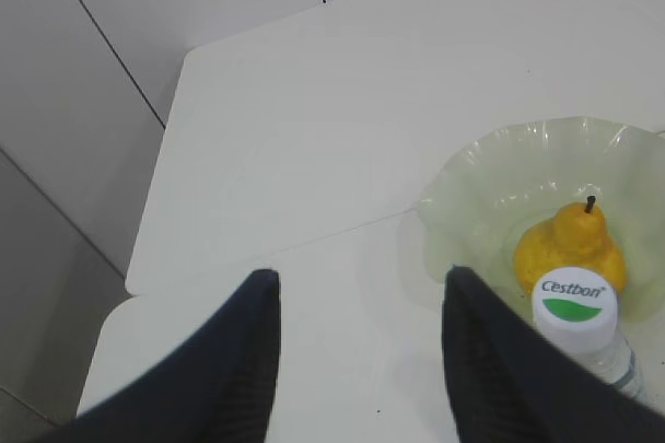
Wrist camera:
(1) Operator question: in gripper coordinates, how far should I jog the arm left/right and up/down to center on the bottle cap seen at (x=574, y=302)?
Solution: Move 8.6 centimeters right and 5.5 centimeters down.
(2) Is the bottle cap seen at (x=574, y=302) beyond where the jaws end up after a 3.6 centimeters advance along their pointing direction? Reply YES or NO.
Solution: YES
